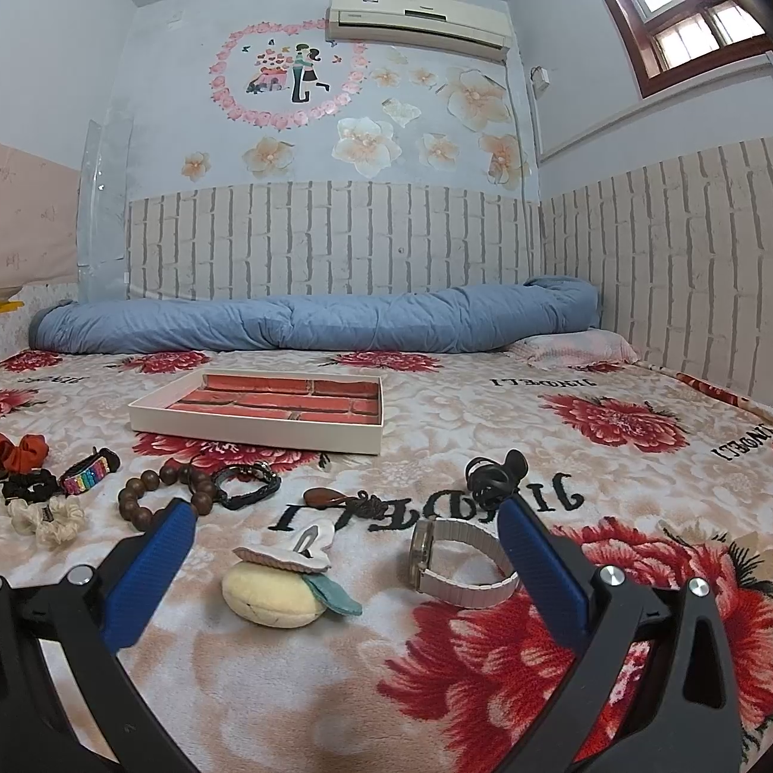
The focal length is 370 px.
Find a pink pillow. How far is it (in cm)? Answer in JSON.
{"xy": [562, 350], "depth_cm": 90.4}
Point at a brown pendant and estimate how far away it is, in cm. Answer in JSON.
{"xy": [314, 497], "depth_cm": 30.7}
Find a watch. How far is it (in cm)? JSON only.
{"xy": [473, 597], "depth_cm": 17.2}
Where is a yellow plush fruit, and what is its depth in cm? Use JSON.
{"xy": [269, 597], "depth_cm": 15.1}
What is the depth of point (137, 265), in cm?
135.6
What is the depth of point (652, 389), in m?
0.646
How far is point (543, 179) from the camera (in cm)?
126.3
